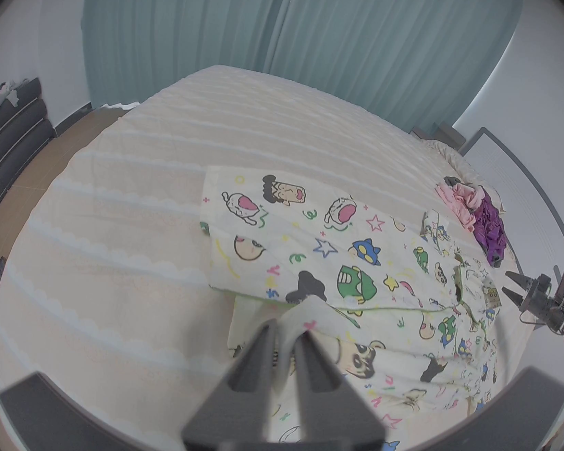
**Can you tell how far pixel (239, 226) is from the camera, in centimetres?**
Roughly 19.7 cm

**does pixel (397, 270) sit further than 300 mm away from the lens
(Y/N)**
N

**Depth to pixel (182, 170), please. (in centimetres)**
Roughly 23.4 cm

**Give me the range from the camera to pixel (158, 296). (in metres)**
Roughly 0.137 m

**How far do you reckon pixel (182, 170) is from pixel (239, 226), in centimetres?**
Roughly 13.2 cm

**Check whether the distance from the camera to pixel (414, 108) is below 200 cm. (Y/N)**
Y

